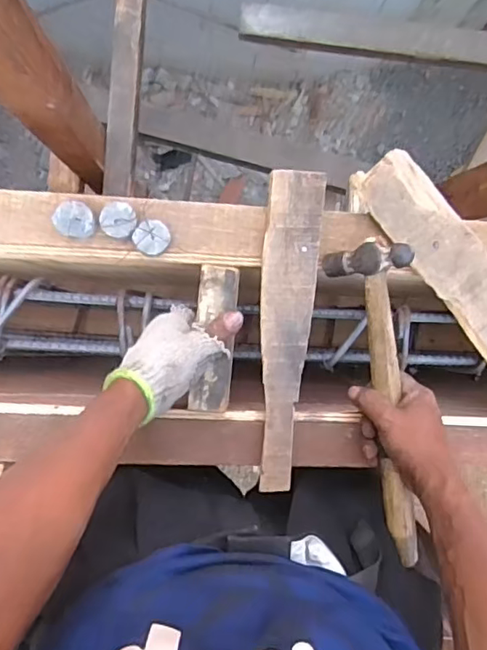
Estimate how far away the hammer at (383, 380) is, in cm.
56.5
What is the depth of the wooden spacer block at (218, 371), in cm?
56.5
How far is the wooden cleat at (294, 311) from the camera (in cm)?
58.0
